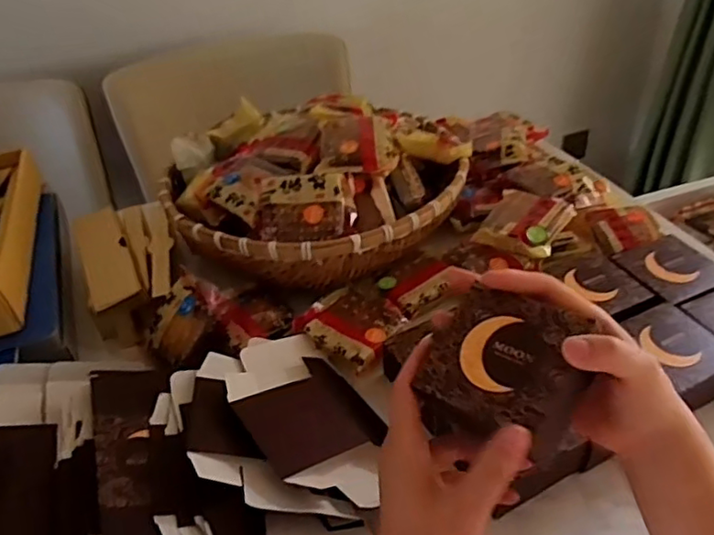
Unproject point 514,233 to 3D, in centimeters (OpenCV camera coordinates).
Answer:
(16.6, -3.6, 62.7)

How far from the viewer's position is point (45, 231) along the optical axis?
0.69m

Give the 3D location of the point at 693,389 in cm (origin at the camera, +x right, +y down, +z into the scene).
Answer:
(27.8, 10.1, 49.2)

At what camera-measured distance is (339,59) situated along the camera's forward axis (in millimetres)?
1093

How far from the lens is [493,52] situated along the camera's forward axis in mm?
1569

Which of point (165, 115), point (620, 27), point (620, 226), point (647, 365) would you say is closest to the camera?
point (647, 365)

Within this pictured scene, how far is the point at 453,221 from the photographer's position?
722mm

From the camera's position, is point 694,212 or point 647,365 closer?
point 647,365

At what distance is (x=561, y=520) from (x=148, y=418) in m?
0.34

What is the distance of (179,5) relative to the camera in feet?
4.64

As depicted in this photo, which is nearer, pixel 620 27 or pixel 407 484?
pixel 407 484

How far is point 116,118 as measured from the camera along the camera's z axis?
3.410 feet

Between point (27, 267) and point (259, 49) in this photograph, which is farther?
point (259, 49)

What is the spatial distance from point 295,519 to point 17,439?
236 mm

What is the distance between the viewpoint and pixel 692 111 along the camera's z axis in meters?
1.32

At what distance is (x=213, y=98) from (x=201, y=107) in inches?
1.07

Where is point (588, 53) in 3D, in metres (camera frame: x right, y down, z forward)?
(0.614, -0.567, 1.577)

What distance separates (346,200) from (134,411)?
0.915 feet

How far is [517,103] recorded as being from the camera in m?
1.63

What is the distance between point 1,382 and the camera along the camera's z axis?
0.51 metres

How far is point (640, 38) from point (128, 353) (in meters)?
1.52

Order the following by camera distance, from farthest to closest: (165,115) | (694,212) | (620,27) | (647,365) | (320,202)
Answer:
(620,27) > (165,115) > (694,212) > (320,202) > (647,365)

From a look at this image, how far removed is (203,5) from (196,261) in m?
0.99
